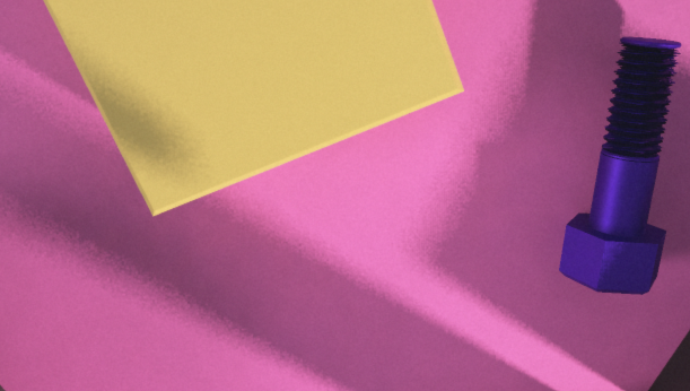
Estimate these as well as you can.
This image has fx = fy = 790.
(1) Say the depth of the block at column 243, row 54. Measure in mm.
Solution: 129
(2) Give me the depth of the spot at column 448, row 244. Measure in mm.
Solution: 180
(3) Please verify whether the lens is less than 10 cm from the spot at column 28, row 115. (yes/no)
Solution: No.
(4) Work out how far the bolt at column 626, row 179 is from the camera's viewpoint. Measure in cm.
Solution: 16.1
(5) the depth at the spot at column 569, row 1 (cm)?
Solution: 16.6
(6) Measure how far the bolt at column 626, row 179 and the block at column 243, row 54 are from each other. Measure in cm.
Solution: 8.2
